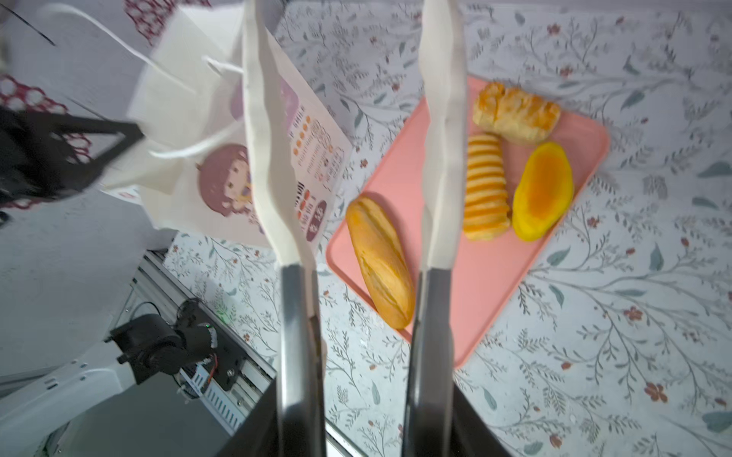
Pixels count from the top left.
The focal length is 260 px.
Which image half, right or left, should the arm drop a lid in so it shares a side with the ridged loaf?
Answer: right
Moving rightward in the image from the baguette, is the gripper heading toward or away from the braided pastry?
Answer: toward
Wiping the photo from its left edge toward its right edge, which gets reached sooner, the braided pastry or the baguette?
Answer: the baguette
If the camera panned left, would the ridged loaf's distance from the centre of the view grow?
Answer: yes
